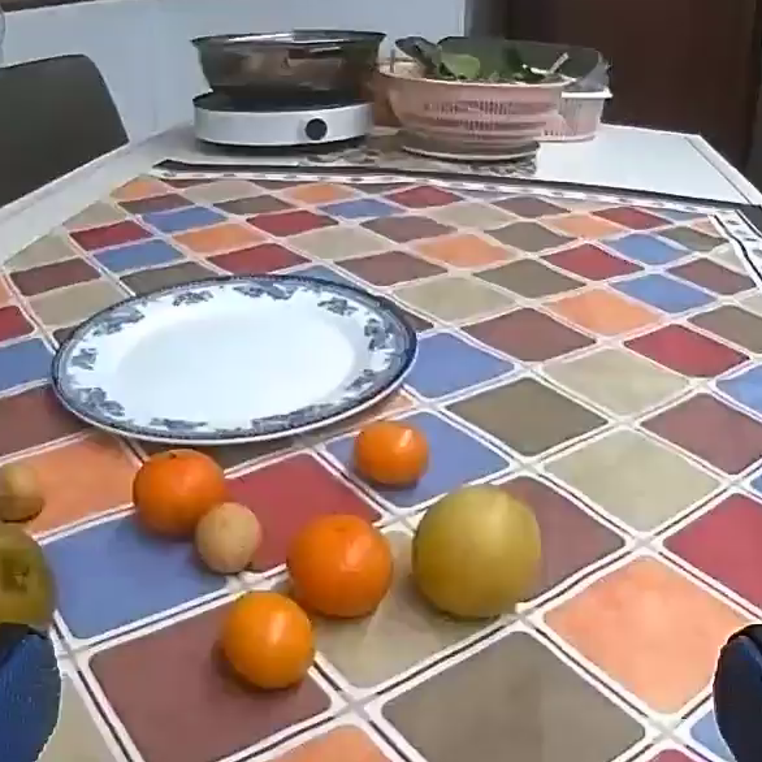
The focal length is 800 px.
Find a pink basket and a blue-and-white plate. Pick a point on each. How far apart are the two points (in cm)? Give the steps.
Pink basket: pixel (457, 115), depth ≈ 91.6 cm
Blue-and-white plate: pixel (226, 360), depth ≈ 48.1 cm
Gap in the image plane ≈ 36.0 cm
Depth gap = 91.6 − 48.1 = 43.5 cm
Straight-line distance = √(gap in the image plane² + depth gap²) = √(36.0² + 43.5²) = 56.5 cm
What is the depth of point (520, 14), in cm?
234.8
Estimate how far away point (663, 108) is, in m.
2.41
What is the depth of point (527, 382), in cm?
46.8
